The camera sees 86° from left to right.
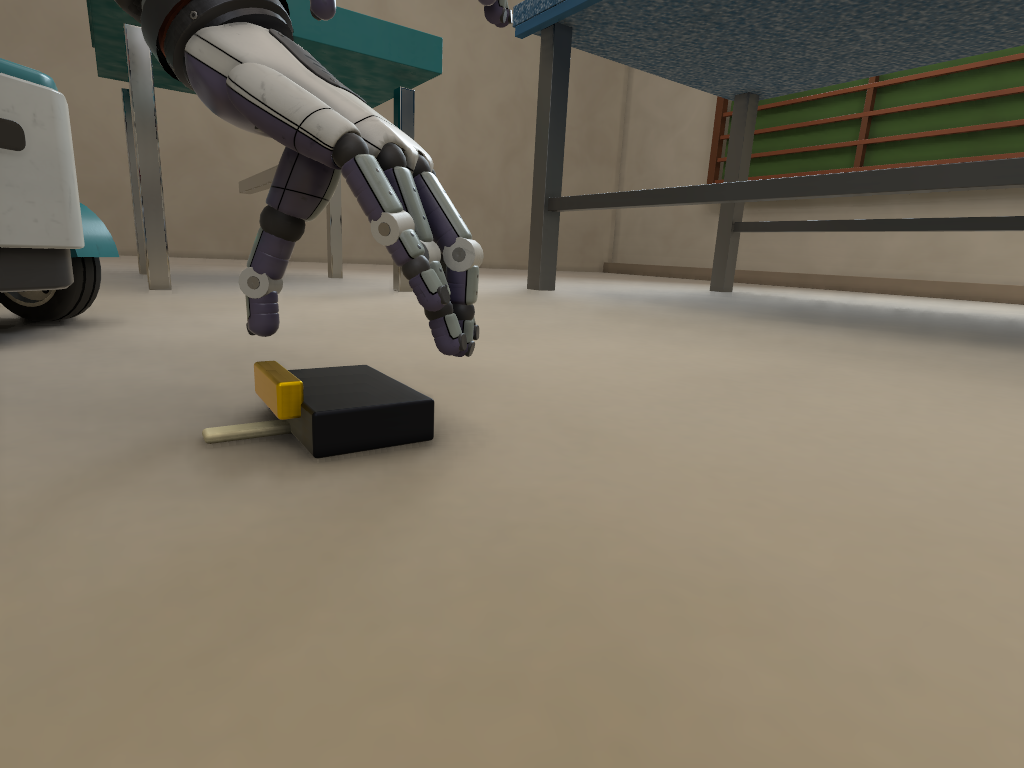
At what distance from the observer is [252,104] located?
0.229 metres

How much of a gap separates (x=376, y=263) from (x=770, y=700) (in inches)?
135.50

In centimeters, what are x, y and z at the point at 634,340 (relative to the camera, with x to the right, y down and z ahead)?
(15.0, -5.3, 67.9)

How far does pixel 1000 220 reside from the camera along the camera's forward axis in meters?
1.420

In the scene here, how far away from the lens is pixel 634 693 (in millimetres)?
123

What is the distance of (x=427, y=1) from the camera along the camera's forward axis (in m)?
3.195

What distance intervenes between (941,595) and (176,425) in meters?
0.326

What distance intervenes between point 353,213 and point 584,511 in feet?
10.874

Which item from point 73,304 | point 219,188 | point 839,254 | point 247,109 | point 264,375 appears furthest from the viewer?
point 839,254

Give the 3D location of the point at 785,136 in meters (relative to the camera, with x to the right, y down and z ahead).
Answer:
(1.555, -1.407, 3.149)

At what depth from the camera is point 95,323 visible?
1.950ft

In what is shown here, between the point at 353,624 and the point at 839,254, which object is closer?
the point at 353,624

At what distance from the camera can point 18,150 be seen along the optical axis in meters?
0.429

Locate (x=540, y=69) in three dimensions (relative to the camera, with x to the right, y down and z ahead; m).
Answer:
(0.077, -0.851, 1.499)

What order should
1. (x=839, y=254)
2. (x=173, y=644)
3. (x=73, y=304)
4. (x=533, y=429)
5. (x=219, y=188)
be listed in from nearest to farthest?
(x=173, y=644)
(x=533, y=429)
(x=73, y=304)
(x=219, y=188)
(x=839, y=254)

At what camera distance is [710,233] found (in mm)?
3684

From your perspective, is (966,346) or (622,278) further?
(622,278)

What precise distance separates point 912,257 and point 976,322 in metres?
1.848

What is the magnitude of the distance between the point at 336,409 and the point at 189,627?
0.123 m

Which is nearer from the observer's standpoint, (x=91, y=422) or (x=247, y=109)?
(x=247, y=109)

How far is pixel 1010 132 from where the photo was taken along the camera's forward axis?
2366 millimetres

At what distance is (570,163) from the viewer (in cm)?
401.0

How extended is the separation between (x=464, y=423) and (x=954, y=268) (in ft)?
10.464
